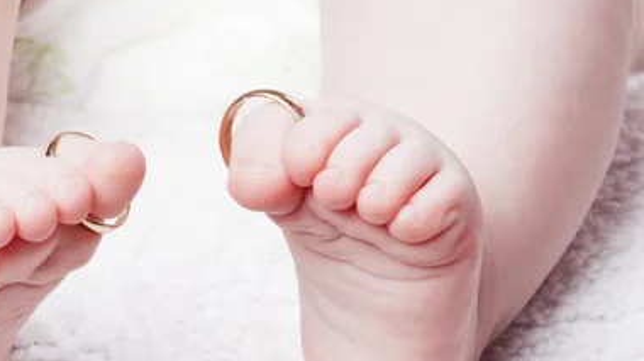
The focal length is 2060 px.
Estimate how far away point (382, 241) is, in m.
0.393
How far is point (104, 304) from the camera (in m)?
0.490
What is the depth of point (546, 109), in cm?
44.7
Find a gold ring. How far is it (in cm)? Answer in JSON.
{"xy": [92, 219], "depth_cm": 39.2}
